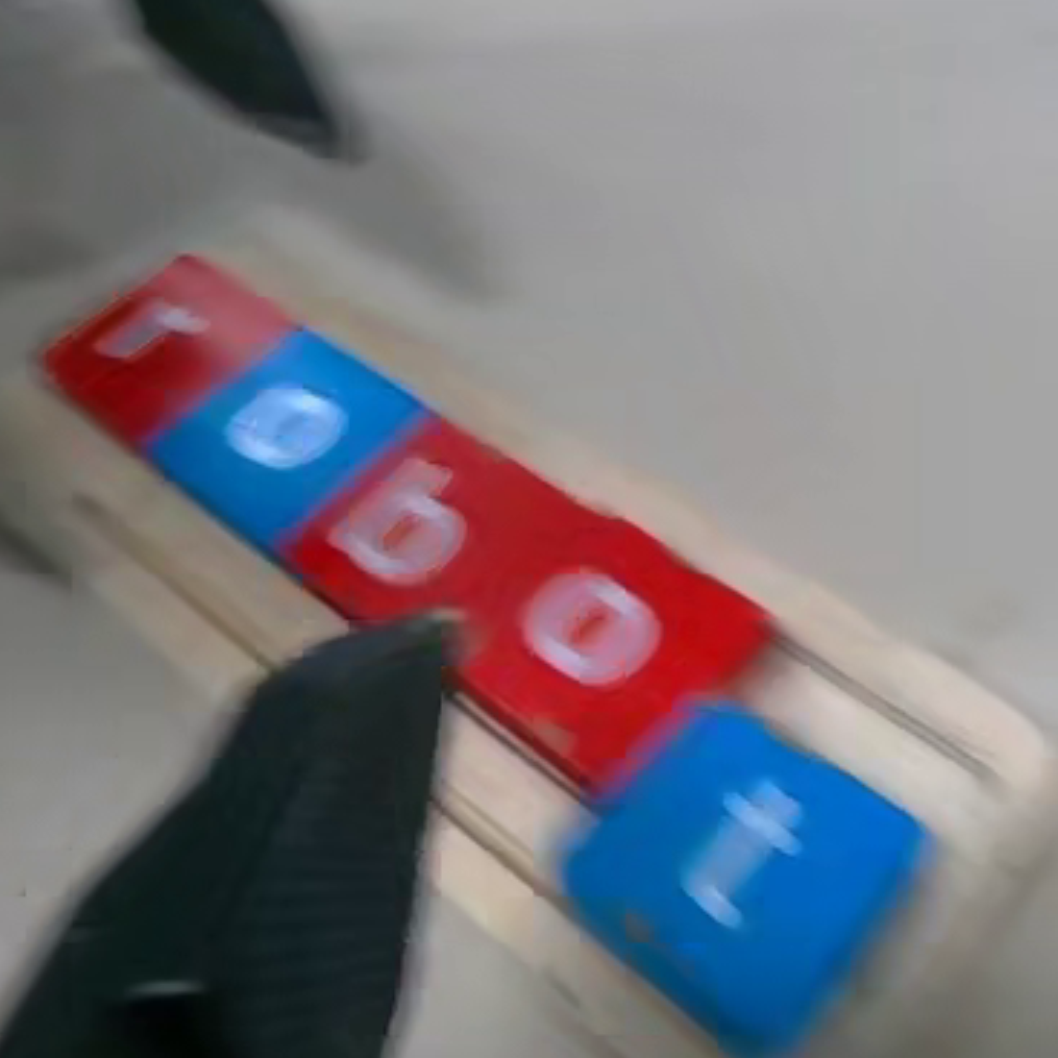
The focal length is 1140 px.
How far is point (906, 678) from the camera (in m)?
0.144
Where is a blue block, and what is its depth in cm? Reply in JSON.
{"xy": [748, 866], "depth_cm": 12.3}
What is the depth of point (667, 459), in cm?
17.2
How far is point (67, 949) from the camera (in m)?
0.060
